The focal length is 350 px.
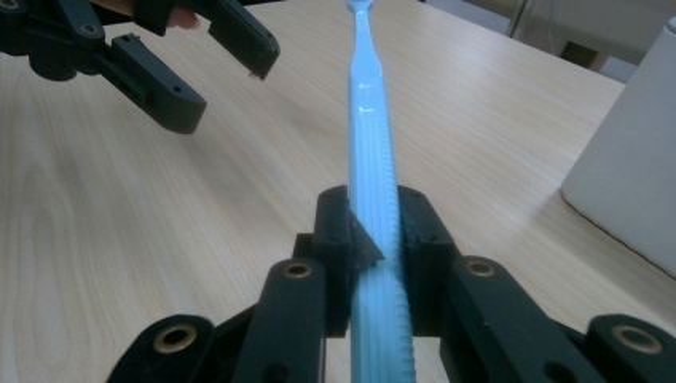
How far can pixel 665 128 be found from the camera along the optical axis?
0.563 ft

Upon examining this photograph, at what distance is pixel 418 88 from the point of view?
0.339 m

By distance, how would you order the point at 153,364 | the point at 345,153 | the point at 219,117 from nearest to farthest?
the point at 153,364, the point at 345,153, the point at 219,117

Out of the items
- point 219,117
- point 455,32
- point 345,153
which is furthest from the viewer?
point 455,32

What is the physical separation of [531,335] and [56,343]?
18.8 centimetres

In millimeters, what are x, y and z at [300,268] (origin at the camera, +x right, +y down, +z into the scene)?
(-7, 15, 65)

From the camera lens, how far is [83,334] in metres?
0.155

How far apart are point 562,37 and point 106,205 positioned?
1.660 meters

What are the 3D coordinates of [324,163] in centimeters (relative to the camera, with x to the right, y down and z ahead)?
(-0.9, -2.0, 24.9)

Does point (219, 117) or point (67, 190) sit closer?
point (67, 190)

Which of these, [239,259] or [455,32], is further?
[455,32]

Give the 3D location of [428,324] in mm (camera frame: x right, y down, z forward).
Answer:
(20, 29, 75)

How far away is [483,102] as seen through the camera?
0.330 meters

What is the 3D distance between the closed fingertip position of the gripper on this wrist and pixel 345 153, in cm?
15.0

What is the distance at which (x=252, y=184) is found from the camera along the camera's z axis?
0.229 meters

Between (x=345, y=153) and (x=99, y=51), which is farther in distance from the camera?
(x=345, y=153)

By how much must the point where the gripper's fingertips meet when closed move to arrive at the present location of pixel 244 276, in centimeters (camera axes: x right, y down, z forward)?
(-5.7, 3.8, 6.8)

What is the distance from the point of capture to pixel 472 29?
1.560 feet

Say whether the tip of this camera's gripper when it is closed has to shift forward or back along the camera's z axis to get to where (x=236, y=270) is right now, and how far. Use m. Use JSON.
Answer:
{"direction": "forward", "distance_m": 0.070}

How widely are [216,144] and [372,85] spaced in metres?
0.191

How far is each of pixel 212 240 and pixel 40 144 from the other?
0.525 feet

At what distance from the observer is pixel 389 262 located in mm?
72

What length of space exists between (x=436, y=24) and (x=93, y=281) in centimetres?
48.4

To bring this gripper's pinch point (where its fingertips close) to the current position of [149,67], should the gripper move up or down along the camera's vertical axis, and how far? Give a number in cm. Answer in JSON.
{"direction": "up", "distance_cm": 5.4}

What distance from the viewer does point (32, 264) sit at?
0.178 meters

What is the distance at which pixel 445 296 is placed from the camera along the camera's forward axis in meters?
0.071
